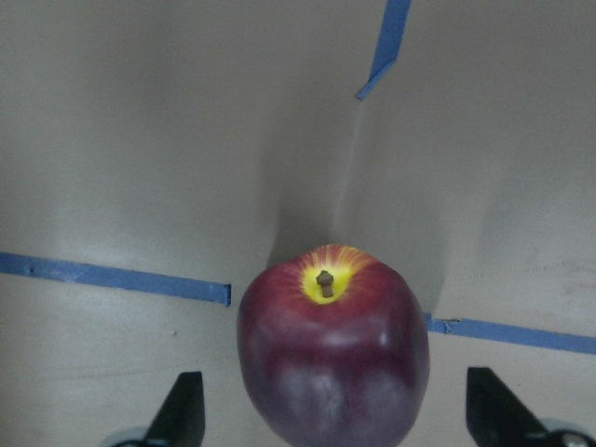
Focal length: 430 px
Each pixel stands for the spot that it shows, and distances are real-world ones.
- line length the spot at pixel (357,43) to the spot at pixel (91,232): 14.1 cm.
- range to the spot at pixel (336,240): 20.1 cm.
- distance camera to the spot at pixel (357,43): 17.8 cm.
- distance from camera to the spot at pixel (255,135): 18.6 cm.
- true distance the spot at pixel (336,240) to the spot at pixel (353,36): 8.8 cm.
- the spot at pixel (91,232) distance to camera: 19.2 cm.
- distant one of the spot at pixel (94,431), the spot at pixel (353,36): The spot at pixel (94,431).
